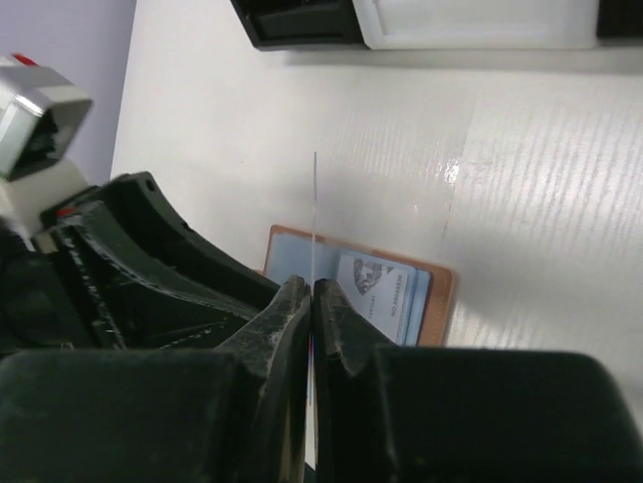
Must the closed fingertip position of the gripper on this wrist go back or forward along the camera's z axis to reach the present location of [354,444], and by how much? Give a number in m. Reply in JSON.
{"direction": "back", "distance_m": 0.106}

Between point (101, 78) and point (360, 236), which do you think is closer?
point (360, 236)

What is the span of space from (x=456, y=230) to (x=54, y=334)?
21.6 centimetres

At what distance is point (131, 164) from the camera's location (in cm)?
56.4

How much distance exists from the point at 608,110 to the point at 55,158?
10.06 inches

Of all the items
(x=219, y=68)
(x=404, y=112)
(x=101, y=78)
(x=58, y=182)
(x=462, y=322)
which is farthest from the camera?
(x=101, y=78)

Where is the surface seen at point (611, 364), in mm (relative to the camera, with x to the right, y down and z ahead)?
(126, 54, 168)

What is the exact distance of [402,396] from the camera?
3.1 cm

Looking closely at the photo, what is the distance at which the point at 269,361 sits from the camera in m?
0.071

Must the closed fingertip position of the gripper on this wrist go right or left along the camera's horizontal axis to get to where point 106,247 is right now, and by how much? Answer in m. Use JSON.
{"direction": "left", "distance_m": 0.091}

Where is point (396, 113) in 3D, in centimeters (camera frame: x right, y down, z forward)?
(5.0, -8.0, 25.3)

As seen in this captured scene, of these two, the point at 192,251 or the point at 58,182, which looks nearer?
the point at 58,182

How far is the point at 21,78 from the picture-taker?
154 millimetres

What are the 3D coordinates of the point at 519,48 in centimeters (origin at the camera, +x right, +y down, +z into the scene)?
(10.4, -9.8, 20.3)

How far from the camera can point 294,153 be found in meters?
0.318

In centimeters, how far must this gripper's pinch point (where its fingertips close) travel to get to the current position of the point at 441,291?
10.3

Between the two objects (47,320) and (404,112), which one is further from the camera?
(404,112)

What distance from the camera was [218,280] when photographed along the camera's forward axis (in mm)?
226

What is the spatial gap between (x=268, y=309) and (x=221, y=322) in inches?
4.04

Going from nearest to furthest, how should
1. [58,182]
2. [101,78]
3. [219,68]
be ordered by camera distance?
[58,182], [219,68], [101,78]

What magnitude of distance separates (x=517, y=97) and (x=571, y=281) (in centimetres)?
9.6

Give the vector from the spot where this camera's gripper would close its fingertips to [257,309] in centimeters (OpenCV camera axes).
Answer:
(-3.3, 2.2, 7.7)

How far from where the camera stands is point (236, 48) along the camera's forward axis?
1.278 ft

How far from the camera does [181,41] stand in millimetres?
479

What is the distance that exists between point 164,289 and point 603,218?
20.3cm

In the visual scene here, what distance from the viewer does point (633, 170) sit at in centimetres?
16.7
